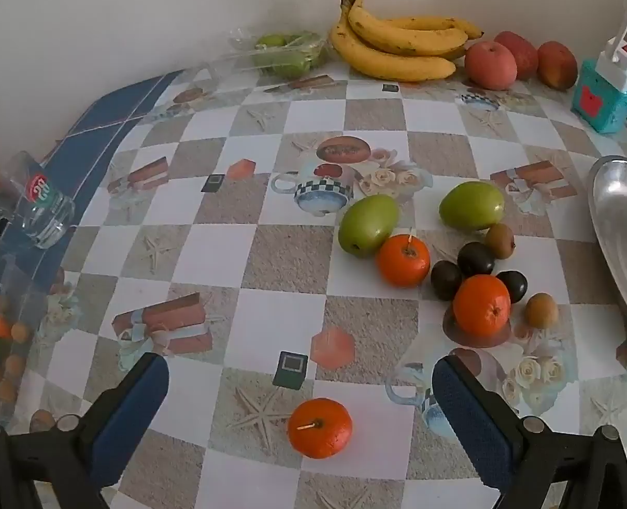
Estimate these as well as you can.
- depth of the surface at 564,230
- It's about 21.9 cm away.
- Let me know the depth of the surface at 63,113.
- About 57.4 cm from the camera.
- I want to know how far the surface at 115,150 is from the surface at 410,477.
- My estimate is 50.7 cm.
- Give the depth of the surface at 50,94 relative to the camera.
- About 52.0 cm from the camera.
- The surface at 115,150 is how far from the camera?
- Close to 38.3 cm.
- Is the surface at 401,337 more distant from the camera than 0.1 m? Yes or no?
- yes
